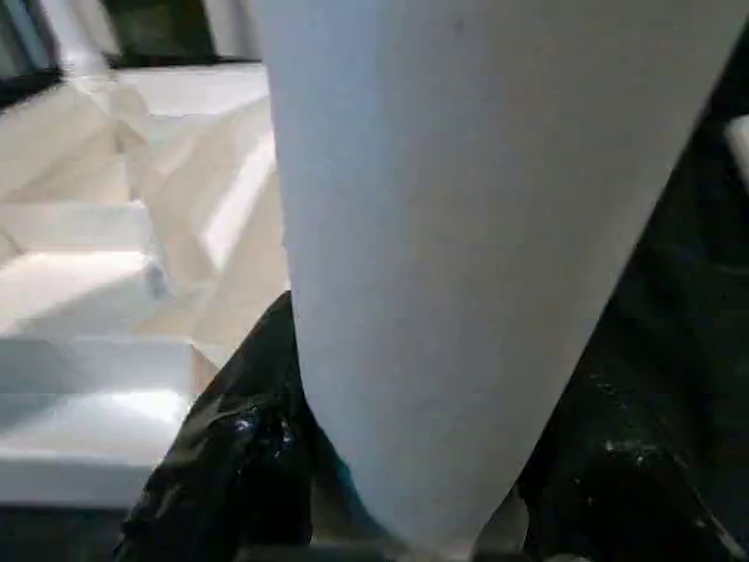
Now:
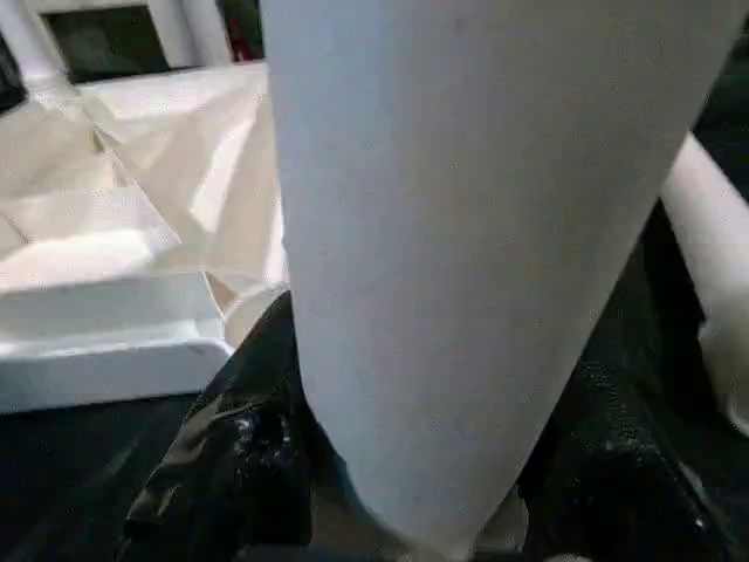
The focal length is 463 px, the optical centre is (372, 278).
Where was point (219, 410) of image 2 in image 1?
on the gripper
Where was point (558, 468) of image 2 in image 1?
on the gripper
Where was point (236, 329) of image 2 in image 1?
hidden
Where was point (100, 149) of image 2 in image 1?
[119, 150]
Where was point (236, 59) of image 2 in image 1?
hidden
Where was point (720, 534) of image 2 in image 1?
on the gripper
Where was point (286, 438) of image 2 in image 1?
on the gripper
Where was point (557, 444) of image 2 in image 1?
on the gripper
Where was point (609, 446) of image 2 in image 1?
on the gripper
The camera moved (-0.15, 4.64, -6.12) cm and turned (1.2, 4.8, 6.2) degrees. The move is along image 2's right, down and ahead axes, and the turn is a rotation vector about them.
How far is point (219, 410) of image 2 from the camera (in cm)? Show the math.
Match in image 1: it moves with the camera, so can't triangulate
Estimated depth ≈ 6.6 cm
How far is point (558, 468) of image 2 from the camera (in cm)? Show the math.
Match in image 1: it moves with the camera, so can't triangulate
Estimated depth ≈ 6.8 cm
